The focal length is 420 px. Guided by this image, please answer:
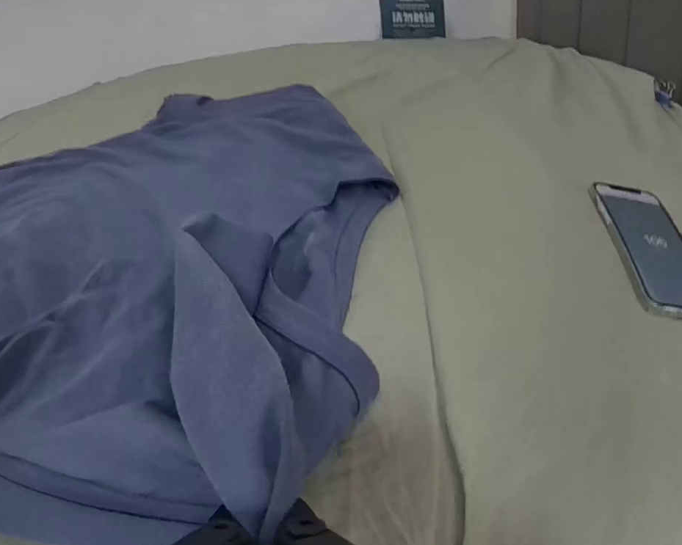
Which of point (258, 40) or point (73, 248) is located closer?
point (73, 248)

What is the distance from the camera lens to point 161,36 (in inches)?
38.07

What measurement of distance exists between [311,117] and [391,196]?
14.8 cm

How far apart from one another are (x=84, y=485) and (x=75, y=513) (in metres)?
0.01

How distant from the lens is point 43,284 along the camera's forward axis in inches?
9.57

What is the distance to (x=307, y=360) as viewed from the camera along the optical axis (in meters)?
0.18

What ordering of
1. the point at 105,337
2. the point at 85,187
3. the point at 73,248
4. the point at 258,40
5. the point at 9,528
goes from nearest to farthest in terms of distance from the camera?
the point at 9,528, the point at 105,337, the point at 73,248, the point at 85,187, the point at 258,40

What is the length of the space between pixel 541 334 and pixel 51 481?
0.26 meters

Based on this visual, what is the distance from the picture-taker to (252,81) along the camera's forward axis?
0.61 meters

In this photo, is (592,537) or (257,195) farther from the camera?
(257,195)

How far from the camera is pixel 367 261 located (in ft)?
0.85

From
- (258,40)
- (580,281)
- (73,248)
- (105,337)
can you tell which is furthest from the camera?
(258,40)

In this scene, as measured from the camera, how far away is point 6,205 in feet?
1.12

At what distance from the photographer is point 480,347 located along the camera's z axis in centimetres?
20.6

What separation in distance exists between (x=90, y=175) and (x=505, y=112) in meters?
0.45

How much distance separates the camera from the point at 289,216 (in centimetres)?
28.4

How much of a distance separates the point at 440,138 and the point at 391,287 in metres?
0.22

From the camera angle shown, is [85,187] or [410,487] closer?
[410,487]

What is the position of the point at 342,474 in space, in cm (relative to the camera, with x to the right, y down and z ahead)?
(0.3, 8.2, 15.7)

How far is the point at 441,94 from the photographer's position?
487 mm

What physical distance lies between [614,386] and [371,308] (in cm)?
13.9

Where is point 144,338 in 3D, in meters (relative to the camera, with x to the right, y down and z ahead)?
(-0.101, 0.033, 0.196)

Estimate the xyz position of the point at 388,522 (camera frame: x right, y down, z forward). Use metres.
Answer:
(0.022, 0.095, 0.141)
